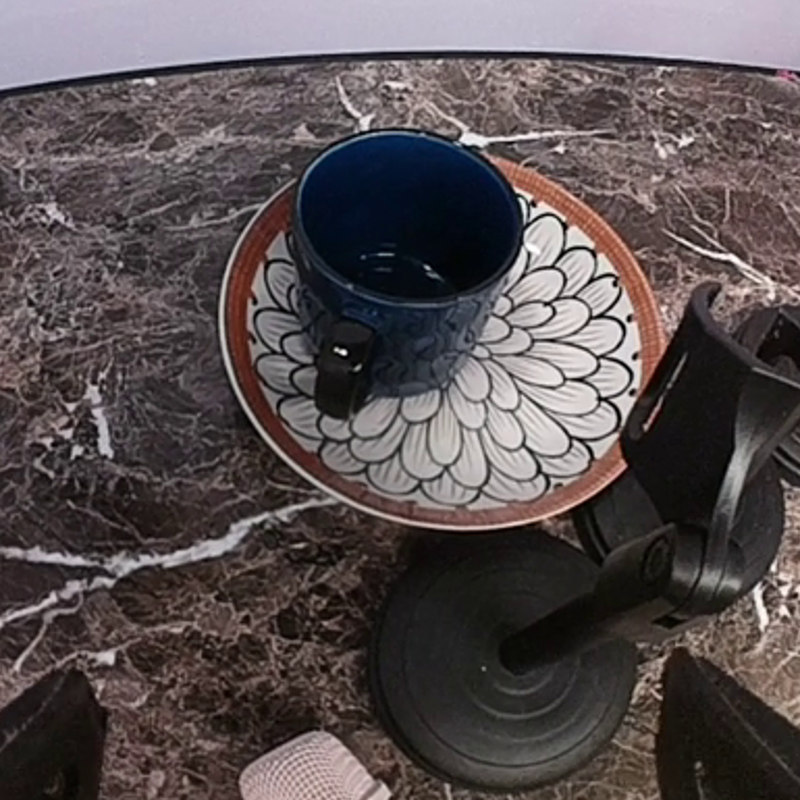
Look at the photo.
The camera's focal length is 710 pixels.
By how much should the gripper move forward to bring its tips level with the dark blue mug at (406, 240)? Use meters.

0.262 meters

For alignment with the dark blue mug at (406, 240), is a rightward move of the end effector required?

yes

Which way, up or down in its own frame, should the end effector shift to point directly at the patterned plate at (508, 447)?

down

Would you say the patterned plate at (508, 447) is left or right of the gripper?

right

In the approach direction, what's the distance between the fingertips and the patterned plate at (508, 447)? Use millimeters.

202 millimeters

